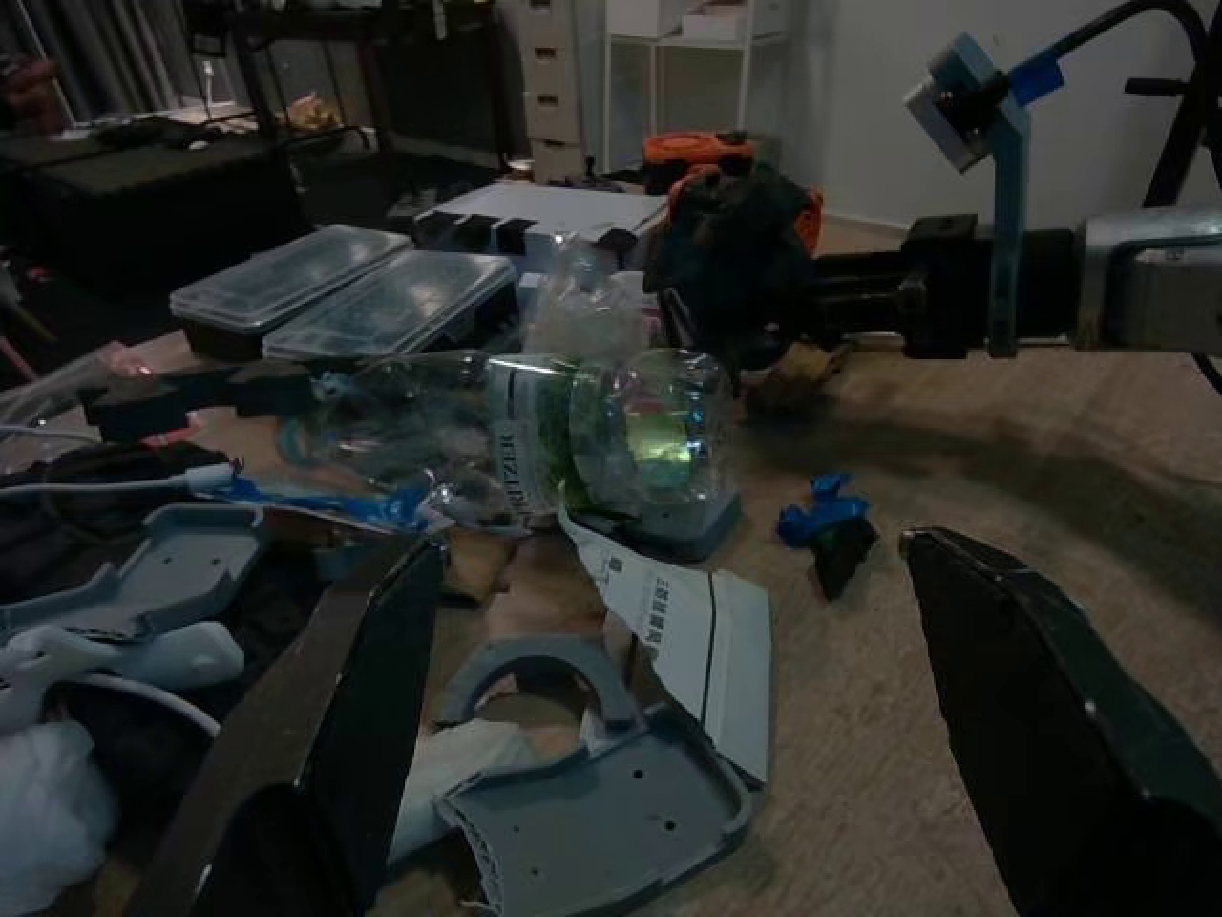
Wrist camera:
**Question:** Judging by the image, how wide do you think the bottle at (499, 434) is, in millimetres?
**Answer:** 72 millimetres

